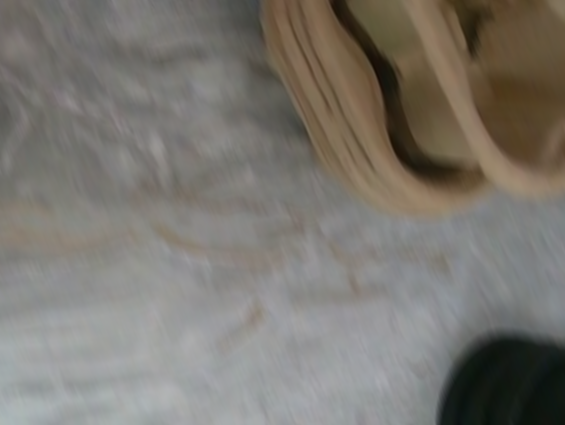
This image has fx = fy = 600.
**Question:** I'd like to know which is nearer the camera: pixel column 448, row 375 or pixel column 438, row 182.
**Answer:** Pixel column 438, row 182, by the look of it.

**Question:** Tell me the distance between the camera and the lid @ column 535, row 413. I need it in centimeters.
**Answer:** Estimated at 23.4cm.

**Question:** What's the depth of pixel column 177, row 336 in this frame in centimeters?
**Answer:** The camera is 20.6cm from pixel column 177, row 336.

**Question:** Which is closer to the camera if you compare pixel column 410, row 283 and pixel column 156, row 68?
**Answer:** I'd say pixel column 156, row 68.

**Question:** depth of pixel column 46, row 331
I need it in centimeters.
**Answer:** Close to 18.5cm.

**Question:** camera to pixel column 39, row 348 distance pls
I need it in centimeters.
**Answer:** 18.4cm from the camera.

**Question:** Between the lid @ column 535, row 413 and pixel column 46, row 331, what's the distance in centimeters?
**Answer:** roughly 18.9cm

